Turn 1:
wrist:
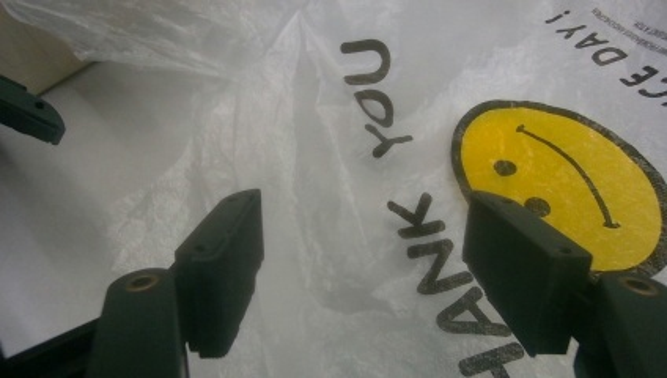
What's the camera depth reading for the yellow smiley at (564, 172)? 0.189 m
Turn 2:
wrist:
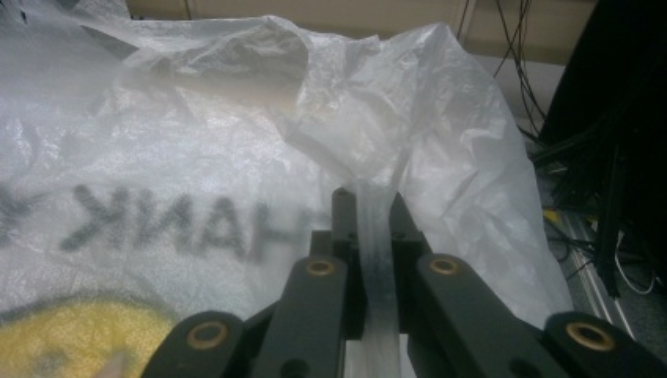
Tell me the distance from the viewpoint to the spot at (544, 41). 1.333 m
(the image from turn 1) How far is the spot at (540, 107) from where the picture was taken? 0.215 m
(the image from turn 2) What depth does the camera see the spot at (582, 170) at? 1.126 m
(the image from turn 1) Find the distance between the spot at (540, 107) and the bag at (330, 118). 0.133 m
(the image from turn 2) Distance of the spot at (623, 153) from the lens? 1.039 m
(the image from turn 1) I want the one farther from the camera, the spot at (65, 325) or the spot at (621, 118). the spot at (621, 118)
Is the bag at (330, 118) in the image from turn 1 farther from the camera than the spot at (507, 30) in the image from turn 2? nope
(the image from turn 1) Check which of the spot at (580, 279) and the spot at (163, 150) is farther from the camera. the spot at (163, 150)
